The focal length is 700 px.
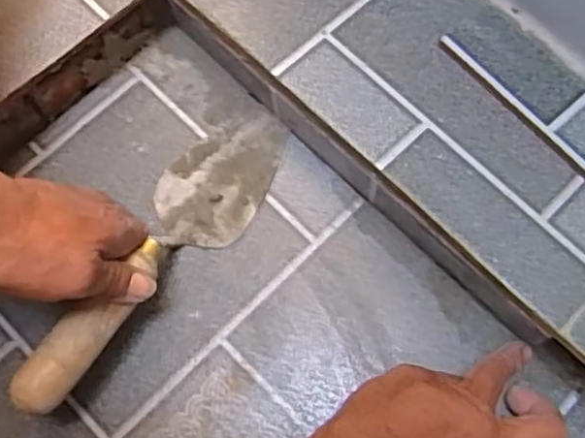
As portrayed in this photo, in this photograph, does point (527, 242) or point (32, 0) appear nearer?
point (527, 242)

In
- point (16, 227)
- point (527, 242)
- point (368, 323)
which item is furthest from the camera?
point (368, 323)

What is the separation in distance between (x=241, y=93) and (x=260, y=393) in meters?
0.23

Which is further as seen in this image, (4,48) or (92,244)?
(4,48)

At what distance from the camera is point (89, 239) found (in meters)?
0.40

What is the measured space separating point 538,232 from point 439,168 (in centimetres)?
7.7

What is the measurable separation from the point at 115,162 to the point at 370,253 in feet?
0.68

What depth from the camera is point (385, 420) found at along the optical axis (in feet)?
1.31

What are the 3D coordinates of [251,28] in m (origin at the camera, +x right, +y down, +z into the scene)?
(-0.029, -0.138, 0.506)

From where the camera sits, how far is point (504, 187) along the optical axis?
46.3cm

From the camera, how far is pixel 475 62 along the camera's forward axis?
48.9 centimetres

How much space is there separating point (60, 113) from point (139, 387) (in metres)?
0.23

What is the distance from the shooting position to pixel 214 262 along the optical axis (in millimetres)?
516

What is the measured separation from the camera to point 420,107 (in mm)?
485

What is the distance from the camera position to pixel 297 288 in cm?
50.6

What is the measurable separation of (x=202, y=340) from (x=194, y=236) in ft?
0.25

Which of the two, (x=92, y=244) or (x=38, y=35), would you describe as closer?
(x=92, y=244)

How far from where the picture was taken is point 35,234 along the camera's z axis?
0.39 meters

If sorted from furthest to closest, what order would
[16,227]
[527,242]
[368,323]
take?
[368,323] > [527,242] > [16,227]

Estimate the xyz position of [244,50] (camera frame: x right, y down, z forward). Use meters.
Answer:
(-0.034, -0.121, 0.503)

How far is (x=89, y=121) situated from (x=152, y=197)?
3.29 inches

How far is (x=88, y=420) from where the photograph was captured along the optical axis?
0.48 meters

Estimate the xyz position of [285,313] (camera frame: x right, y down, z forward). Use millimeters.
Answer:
(-5, 68, 501)
